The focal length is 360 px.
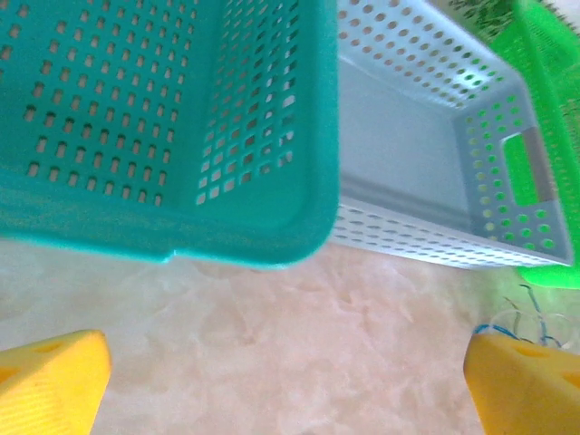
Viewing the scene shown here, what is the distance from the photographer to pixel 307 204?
136mm

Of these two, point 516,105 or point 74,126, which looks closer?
point 74,126

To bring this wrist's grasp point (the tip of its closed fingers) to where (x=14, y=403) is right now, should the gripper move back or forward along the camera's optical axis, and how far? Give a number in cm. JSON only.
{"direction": "back", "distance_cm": 3.0}

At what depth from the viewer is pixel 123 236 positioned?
9.6 centimetres

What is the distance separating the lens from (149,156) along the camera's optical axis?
0.22 m

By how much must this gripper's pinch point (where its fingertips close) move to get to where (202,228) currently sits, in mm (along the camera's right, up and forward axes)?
(-26, 32, 15)

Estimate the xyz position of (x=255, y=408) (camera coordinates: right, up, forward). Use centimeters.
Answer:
(-1.7, -11.0, 20.8)

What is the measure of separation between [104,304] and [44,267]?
33 millimetres

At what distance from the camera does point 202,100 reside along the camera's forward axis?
23.9 centimetres

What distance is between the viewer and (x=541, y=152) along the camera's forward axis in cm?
34.6

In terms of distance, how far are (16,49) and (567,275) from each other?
48.6cm

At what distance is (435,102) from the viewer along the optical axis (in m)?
0.41

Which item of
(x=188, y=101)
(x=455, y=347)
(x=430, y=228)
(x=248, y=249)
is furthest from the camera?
(x=455, y=347)

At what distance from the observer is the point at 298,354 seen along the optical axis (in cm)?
23.4

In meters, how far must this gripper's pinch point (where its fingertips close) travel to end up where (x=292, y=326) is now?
0.15

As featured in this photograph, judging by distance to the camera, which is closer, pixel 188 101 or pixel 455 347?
pixel 188 101

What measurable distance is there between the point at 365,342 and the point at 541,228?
0.21m

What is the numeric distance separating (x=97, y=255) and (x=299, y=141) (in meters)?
0.12

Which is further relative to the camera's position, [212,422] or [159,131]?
[159,131]

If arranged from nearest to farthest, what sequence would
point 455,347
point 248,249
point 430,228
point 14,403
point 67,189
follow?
point 14,403
point 67,189
point 248,249
point 430,228
point 455,347

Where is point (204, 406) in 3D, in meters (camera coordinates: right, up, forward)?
(-0.043, -0.102, 0.193)

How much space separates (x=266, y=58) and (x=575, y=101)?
0.59m

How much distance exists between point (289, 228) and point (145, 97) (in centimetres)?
15.1

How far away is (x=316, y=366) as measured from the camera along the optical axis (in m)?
0.24

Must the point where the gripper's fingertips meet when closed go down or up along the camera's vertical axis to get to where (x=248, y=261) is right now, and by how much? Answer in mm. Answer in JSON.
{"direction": "up", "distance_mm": 21}

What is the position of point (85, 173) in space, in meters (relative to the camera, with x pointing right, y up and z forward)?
(-0.107, 0.025, 0.191)

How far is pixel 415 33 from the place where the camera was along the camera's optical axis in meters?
0.32
